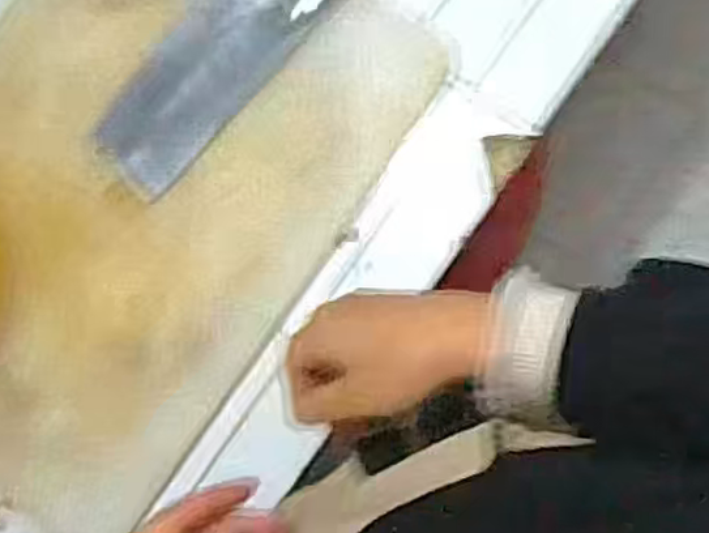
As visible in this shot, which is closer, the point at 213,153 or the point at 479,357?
the point at 479,357

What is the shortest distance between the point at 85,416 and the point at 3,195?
0.185 m

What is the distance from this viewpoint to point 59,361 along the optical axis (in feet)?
2.307

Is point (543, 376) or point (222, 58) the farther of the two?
point (222, 58)

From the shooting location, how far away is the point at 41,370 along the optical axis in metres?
0.706

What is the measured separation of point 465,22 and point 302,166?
16.9 centimetres

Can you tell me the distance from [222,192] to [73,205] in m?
0.118

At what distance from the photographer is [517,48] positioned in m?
0.684

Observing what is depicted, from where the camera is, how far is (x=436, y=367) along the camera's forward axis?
0.420 meters

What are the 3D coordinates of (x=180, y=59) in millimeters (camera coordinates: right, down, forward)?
(-137, -163, 695)

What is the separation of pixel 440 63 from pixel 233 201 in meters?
0.194

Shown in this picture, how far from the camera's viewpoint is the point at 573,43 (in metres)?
0.676

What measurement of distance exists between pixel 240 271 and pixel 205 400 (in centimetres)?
10.3

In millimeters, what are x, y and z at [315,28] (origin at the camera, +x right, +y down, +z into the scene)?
(-30, -184, 683)

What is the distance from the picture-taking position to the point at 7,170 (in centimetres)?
68.2

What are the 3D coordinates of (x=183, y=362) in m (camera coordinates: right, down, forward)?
(-0.132, 0.074, 0.688)

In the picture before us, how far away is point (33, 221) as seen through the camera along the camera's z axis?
0.691 m

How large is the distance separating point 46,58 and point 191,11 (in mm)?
122

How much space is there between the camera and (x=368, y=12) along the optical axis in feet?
2.254

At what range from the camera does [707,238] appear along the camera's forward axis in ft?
4.427
